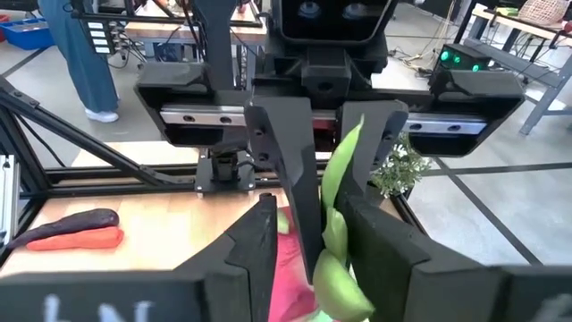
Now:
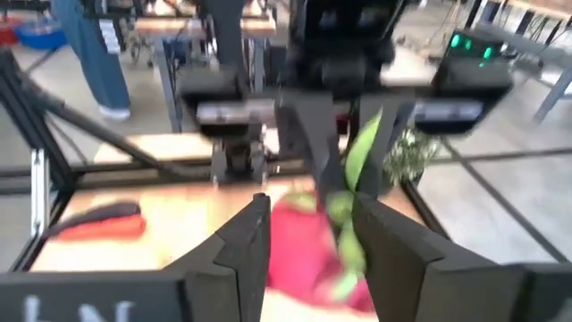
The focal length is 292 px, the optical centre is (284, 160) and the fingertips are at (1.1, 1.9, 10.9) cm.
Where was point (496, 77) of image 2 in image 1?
[503, 86]
